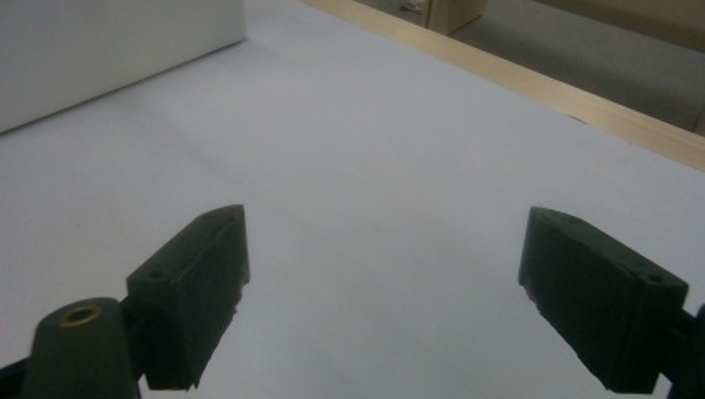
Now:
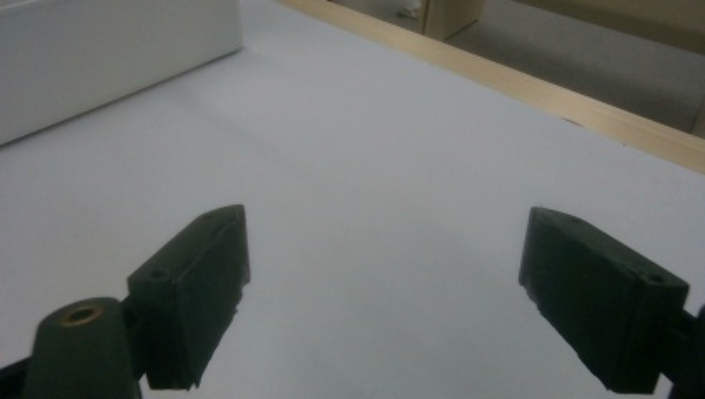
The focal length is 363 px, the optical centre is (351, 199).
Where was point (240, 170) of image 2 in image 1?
[241, 163]
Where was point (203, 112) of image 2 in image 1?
[205, 103]
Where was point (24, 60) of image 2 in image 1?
[24, 48]
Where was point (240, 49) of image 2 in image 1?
[243, 39]
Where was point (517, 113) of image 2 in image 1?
[522, 110]
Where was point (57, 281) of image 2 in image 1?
[57, 272]
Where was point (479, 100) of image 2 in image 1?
[483, 96]
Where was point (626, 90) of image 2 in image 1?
[630, 88]
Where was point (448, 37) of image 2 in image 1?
[452, 31]
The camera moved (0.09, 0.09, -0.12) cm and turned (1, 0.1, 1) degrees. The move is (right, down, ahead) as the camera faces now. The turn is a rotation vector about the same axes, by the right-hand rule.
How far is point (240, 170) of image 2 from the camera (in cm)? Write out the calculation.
In image 1: (241, 163)
Lens distortion: small
Without the rotation = (241, 163) rotated by (-1, -0.1, -1) degrees = (240, 171)
Shift in y = 171 - 170 = 1 px, too small to triangulate
Depth ~ 28.1 cm
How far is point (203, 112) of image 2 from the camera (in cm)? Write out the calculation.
In image 1: (205, 103)
Lens distortion: small
Without the rotation = (205, 103) rotated by (-1, -0.1, -1) degrees = (203, 112)
Shift in x = 203 - 203 = 0 px, too small to triangulate
Depth ~ 33.0 cm
